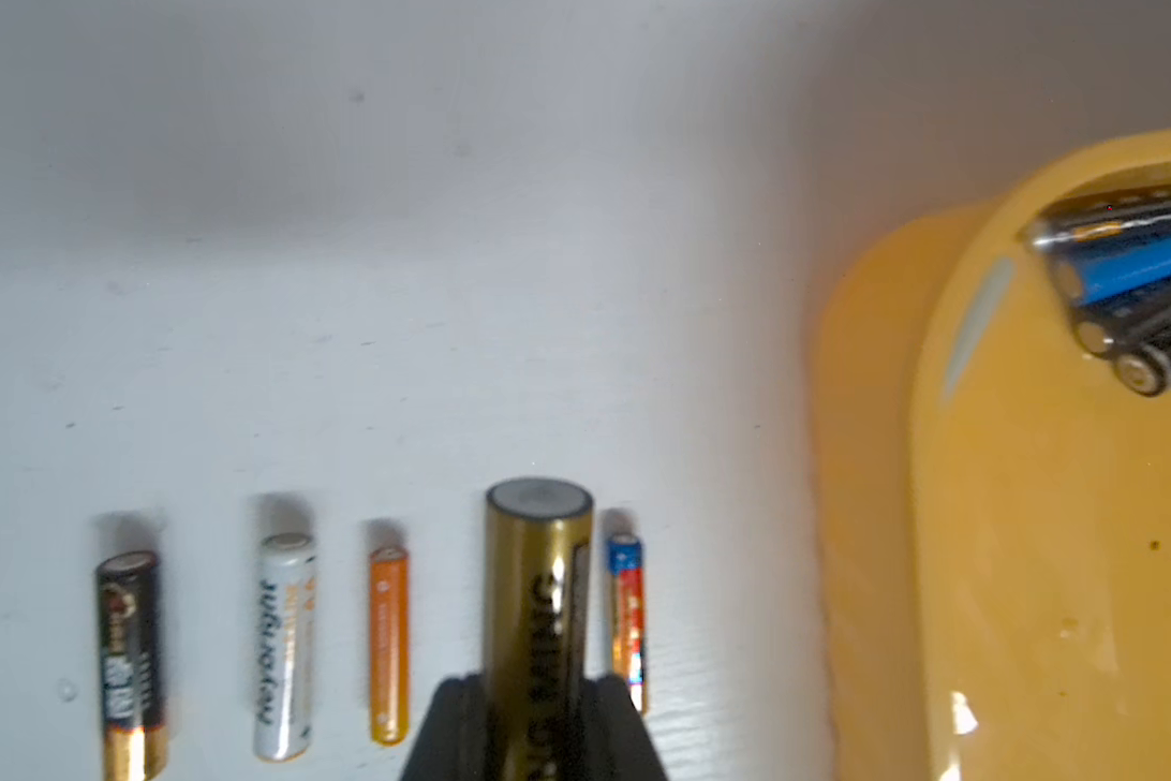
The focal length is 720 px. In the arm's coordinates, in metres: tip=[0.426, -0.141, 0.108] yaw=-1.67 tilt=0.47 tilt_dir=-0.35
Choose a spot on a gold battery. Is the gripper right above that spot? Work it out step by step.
Gold battery: pixel (542, 512)
Going straight down, the gripper lands at: (538, 705)
Error right in the image ≈ -0.002 m
Error up in the image ≈ 0.028 m
Image right, in the arm's axes = (cos(yaw), sin(yaw)) = (cos(-1.67), sin(-1.67)) = (-0.099, -0.995)
Image up, in the arm's axes = (-sin(yaw), cos(yaw)) = (0.995, -0.099)
Move = error right · image right + error up · image up = -0.002 · (-0.099, -0.995) + 0.028 · (0.995, -0.099) = (0.028, -0.001) m
Target = tip + move = (0.426, -0.141) + (0.028, -0.001) = (0.454, -0.142) m
Length of the move = √(0.028² + (-0.001)²) = 0.028 m
Lined up (within 0.02 m)? 0.028 ≥ 0.02, so no
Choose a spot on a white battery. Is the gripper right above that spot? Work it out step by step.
White battery: pixel (284, 553)
Going straight down, the gripper lands at: (538, 705)
Error right in the image ≈ -0.051 m
Error up in the image ≈ -0.008 m, after correcting for the viewing angle (in raw pixels, the point is above the landing spot)
Image right, in the arm's axes = (cos(yaw), sin(yaw)) = (cos(-1.67), sin(-1.67)) = (-0.099, -0.995)
Image up, in the arm's axes = (-sin(yaw), cos(yaw)) = (0.995, -0.099)
Move = error right · image right + error up · image up = -0.051 · (-0.099, -0.995) + (-0.008) · (0.995, -0.099) = (-0.003, 0.052) m
Target = tip + move = (0.426, -0.141) + (-0.003, 0.052) = (0.423, -0.089) m
Length of the move = √((-0.003)² + 0.052²) = 0.052 m
Lined up (within 0.02 m)? 0.052 ≥ 0.02, so no
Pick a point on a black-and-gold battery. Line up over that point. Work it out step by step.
Black-and-gold battery: pixel (128, 579)
Going straight down, the gripper lands at: (538, 705)
Error right in the image ≈ -0.086 m
Error up in the image ≈ -0.013 m, after correcting for the viewing angle (in raw pixels, the point is above the landing spot)
Image right, in the arm's axes = (cos(yaw), sin(yaw)) = (cos(-1.67), sin(-1.67)) = (-0.099, -0.995)
Image up, in the arm's axes = (-sin(yaw), cos(yaw)) = (0.995, -0.099)
Move = error right · image right + error up · image up = -0.086 · (-0.099, -0.995) + (-0.013) · (0.995, -0.099) = (-0.004, 0.087) m
Target = tip + move = (0.426, -0.141) + (-0.004, 0.087) = (0.422, -0.054) m
Length of the move = √((-0.004)² + 0.087²) = 0.087 m
Lined up before moving (within 0.02 m)? 0.087 ≥ 0.02, so no
